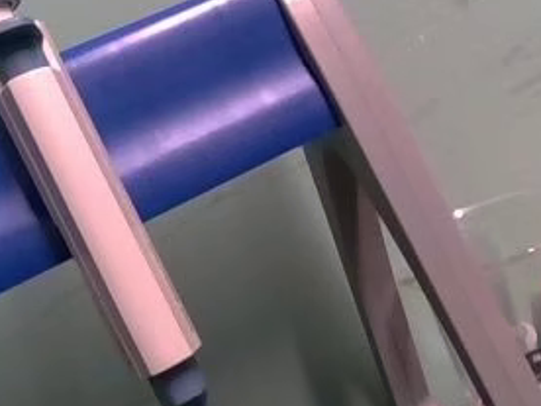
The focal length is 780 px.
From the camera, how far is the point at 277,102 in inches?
11 inches
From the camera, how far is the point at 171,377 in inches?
10 inches
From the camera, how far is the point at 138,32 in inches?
11 inches
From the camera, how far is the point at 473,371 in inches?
12 inches
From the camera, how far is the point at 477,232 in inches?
14 inches
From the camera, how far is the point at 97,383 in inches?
17 inches
